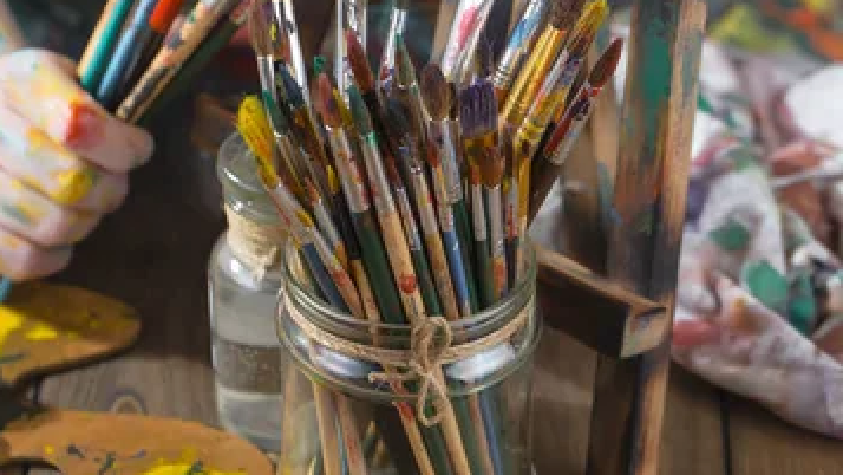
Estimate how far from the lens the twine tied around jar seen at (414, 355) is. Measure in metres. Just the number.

0.919

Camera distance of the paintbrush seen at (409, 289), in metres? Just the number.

0.912

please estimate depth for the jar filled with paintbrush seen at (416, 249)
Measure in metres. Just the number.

0.911

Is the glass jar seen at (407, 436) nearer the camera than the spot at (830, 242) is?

Yes

